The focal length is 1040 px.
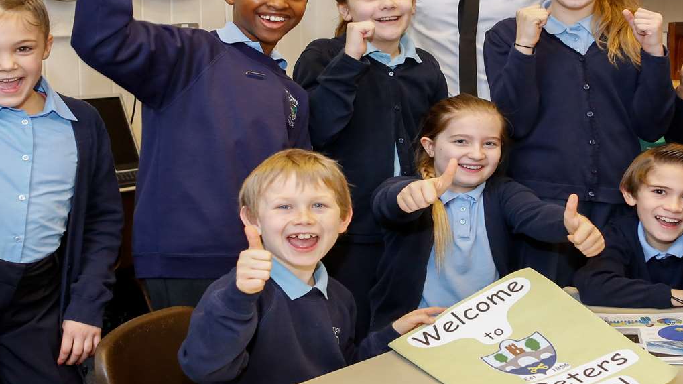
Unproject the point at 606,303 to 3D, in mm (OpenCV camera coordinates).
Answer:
(549, 231, 2152)

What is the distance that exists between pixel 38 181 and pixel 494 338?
952 millimetres

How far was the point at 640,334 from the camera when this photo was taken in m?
1.84

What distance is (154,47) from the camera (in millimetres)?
2152

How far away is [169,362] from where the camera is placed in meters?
1.83

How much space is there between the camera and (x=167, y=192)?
2250 mm

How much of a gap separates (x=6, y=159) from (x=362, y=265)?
908 millimetres

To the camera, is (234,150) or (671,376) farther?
(234,150)

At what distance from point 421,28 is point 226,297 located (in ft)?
5.18

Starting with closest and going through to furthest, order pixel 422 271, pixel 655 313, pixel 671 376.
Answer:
1. pixel 671 376
2. pixel 655 313
3. pixel 422 271

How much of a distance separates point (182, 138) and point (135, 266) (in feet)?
0.98

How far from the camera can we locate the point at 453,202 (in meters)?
2.37

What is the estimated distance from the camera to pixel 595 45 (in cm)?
247

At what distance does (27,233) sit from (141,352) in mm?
433

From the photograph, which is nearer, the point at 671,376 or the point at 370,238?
the point at 671,376

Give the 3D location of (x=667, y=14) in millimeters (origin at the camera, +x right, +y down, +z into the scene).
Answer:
(1431, -778, 4474)

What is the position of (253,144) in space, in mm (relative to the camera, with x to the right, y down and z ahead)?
(-189, -104, 2260)

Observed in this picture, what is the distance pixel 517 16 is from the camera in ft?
7.87

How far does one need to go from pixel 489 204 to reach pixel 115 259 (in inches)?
32.7

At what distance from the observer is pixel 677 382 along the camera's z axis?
164 cm

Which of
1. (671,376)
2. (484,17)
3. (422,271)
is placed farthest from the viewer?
(484,17)

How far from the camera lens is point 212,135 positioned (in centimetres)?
224

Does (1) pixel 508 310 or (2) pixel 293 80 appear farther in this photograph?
(2) pixel 293 80
